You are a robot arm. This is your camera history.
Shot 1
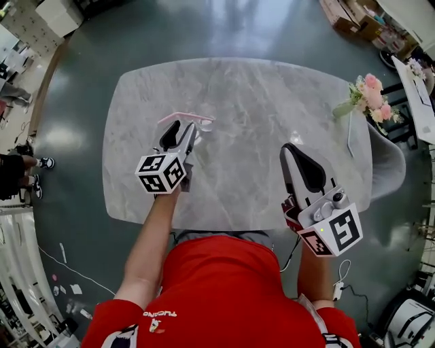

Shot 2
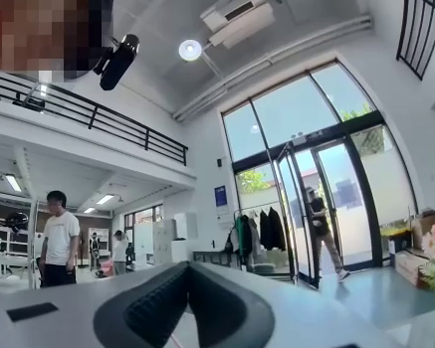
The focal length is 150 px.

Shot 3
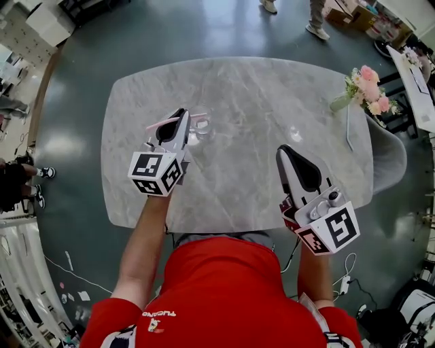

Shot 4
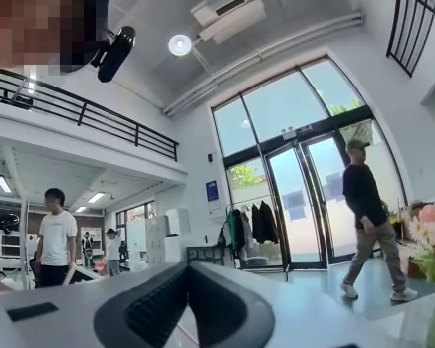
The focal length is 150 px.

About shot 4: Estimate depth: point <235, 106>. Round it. 400 centimetres from the camera.
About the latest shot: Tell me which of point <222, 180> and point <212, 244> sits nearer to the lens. Point <212, 244> is nearer the lens.
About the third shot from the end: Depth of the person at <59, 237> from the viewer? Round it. Roughly 122 centimetres from the viewpoint.
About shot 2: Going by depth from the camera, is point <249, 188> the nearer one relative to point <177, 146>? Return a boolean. true
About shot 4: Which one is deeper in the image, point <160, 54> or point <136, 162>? Point <160, 54>, by depth.
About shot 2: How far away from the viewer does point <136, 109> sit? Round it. 342 centimetres.
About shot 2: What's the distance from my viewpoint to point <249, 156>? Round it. I'd say 356 centimetres.
